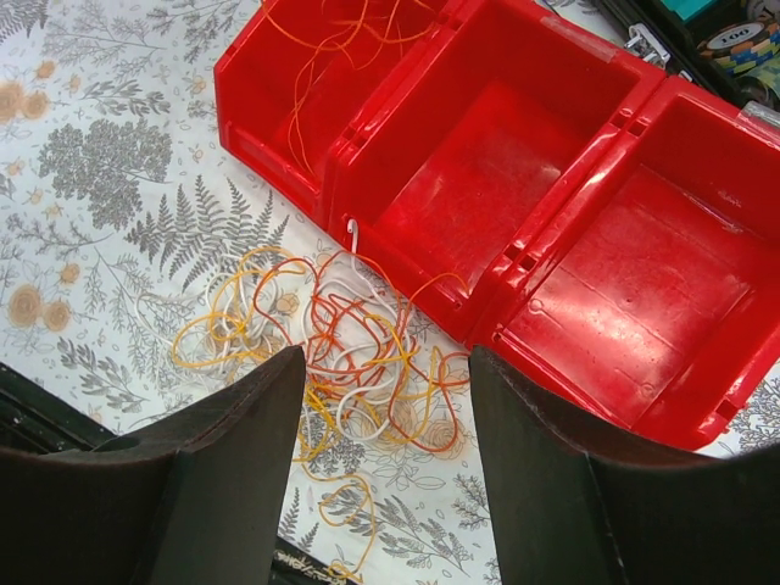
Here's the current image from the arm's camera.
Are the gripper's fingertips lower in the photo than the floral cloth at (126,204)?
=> yes
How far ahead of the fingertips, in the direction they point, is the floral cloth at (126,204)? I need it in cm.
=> 25.4 cm
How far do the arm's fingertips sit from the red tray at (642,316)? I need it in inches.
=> 8.7 in
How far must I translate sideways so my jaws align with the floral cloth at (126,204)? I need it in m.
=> 0.236 m left
